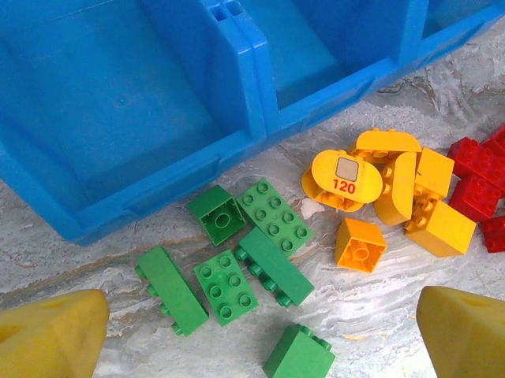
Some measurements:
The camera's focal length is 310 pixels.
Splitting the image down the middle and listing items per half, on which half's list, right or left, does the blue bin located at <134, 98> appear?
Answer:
Left.
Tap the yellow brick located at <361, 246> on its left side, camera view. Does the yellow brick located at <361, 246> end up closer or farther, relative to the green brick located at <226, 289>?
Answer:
Farther.
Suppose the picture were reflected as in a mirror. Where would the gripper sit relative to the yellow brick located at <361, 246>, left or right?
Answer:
Right.
